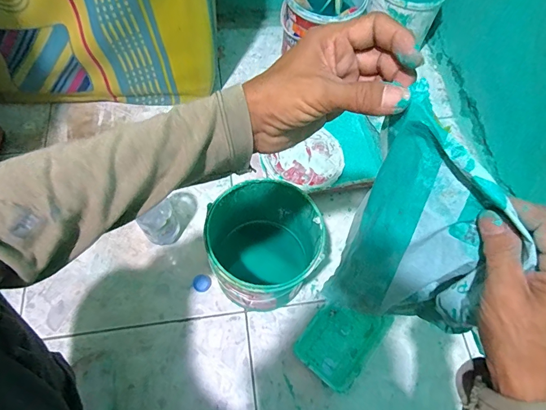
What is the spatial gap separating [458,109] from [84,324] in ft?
3.174

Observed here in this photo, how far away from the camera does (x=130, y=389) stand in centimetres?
62.2

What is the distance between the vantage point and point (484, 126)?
877 millimetres

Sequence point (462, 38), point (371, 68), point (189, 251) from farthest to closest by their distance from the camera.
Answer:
point (462, 38), point (189, 251), point (371, 68)

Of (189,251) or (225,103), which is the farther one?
(189,251)

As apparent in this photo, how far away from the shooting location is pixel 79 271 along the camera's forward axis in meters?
0.712

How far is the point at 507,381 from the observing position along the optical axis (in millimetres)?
249

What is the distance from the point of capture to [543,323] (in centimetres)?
23.9

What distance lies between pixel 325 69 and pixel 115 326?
0.611 meters

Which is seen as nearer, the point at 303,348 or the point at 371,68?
the point at 371,68

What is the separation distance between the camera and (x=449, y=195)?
27.4cm

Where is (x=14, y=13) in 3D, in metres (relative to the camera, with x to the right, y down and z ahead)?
(-0.474, -0.351, 0.678)

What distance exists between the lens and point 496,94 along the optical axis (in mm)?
833

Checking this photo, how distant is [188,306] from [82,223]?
1.501 feet

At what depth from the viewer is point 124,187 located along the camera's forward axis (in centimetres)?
26.2

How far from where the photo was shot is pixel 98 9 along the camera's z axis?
67.4 centimetres

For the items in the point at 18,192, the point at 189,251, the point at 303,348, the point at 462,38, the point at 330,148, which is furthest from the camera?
the point at 462,38

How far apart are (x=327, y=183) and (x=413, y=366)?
14.88 inches

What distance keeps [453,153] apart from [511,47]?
28.33 inches

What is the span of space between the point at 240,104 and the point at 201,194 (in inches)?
21.60

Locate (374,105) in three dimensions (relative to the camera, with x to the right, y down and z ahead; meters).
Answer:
(0.069, -0.068, 0.252)

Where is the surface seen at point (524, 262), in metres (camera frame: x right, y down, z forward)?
(0.175, 0.040, 0.257)

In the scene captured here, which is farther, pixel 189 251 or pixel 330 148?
pixel 330 148
